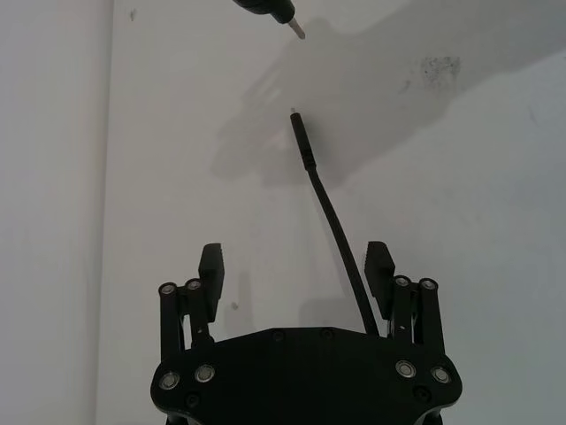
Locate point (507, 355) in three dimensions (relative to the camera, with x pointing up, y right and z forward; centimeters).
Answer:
(-5.9, 8.8, 13.6)

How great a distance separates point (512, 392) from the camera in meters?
0.134

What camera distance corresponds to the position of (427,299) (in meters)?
0.140

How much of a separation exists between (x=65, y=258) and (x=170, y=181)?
0.125m

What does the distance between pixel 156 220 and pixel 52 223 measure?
9.7 cm

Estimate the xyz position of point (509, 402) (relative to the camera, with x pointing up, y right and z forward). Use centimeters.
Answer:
(-7.6, 8.8, 13.4)

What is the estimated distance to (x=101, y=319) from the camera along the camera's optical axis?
29.6cm

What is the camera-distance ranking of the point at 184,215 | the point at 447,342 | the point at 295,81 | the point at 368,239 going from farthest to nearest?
the point at 184,215 → the point at 295,81 → the point at 368,239 → the point at 447,342

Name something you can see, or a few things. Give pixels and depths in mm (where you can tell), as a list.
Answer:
- bench (495, 265): 142 mm
- cable (329, 212)

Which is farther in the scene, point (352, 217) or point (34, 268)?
point (34, 268)

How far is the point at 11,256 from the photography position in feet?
0.866

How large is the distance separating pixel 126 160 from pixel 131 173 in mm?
14

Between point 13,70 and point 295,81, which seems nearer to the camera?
point 295,81

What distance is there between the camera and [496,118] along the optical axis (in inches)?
5.81

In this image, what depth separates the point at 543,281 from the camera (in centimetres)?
13.3

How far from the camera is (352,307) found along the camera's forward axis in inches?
6.86

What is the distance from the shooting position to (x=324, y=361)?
0.108m

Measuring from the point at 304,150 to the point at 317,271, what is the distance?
66mm
